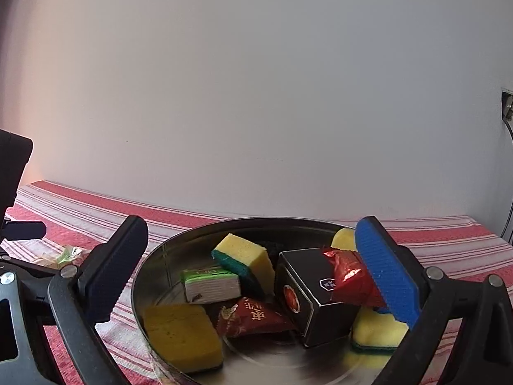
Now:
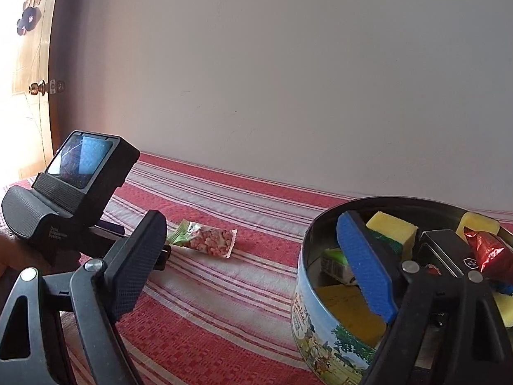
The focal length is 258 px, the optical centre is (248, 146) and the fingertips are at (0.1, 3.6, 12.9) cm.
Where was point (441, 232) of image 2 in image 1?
[305, 252]
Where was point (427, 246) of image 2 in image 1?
[283, 267]
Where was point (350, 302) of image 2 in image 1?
[189, 320]
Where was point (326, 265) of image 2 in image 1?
[184, 285]
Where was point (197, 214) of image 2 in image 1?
[86, 240]
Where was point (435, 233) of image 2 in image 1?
[296, 253]
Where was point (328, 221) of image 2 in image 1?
[188, 243]
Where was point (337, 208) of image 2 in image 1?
[191, 231]
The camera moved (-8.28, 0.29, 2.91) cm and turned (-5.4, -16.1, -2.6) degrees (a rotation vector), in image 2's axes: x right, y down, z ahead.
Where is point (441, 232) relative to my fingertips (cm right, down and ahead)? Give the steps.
Same point in image 1: (305, 252)
Lens distortion: too large to triangulate
Depth ≈ 19.2 cm
Right of the camera ≈ 19.3 cm
Down from the camera ≈ 8.6 cm
From the fingertips = (right, down, depth) - fingertips = (19.3, 8.6, 19.2) - (0.1, 3.6, 12.9) = (19.2, 5.0, 6.3) cm
Between the fingers? no
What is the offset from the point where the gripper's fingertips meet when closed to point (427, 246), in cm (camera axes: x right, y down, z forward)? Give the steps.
Same point in image 1: (283, 267)
Lens distortion: too large to triangulate
Depth ≈ 18.6 cm
Right of the camera ≈ 16.8 cm
Down from the camera ≈ 9.4 cm
From the fingertips = (right, down, depth) - fingertips = (16.8, 9.4, 18.6) - (0.1, 3.6, 12.9) = (16.7, 5.8, 5.7) cm
Between the fingers? no
